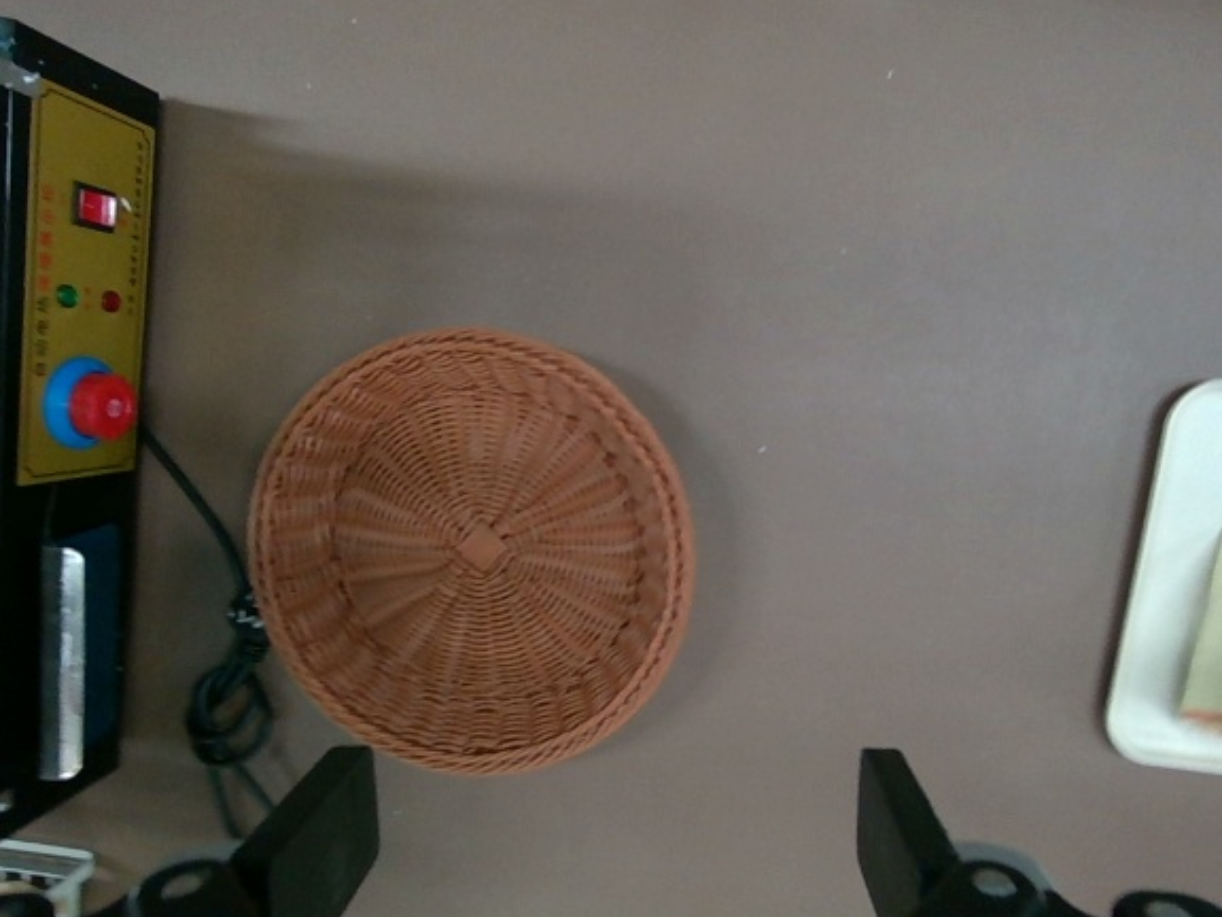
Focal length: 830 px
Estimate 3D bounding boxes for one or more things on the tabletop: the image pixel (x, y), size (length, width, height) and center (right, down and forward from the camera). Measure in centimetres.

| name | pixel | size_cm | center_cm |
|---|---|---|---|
| brown wicker basket | [472, 548] | [28.2, 28.2, 5.9] | [-8.8, 6.3, 56.3] |

